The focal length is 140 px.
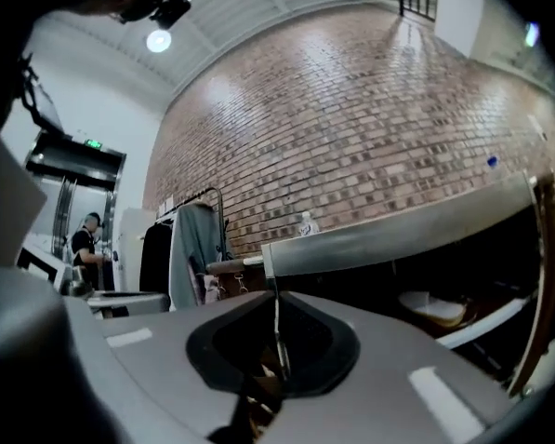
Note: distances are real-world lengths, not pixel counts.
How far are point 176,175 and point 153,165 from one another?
4.333 feet

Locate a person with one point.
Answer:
[87,248]

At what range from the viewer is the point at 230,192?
3.460 ft

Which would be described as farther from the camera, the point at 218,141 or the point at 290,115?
the point at 218,141

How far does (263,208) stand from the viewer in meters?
0.906

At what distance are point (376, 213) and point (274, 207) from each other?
1.885ft

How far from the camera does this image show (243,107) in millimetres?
1153

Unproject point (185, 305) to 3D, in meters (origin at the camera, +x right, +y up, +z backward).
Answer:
(-0.377, -0.343, -0.468)

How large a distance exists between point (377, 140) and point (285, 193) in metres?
0.644

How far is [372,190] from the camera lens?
0.640 metres

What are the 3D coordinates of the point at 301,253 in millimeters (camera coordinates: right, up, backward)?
(50, -66, -286)

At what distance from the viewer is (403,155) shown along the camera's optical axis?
57.3cm

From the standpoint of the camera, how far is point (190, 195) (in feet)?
4.267

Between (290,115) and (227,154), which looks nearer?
(290,115)

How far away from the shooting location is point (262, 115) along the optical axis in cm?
102.2

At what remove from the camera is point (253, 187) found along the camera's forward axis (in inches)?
37.84

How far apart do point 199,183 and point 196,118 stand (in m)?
1.185

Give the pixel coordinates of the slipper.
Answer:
(432, 308)

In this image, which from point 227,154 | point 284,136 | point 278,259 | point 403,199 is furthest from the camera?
point 227,154
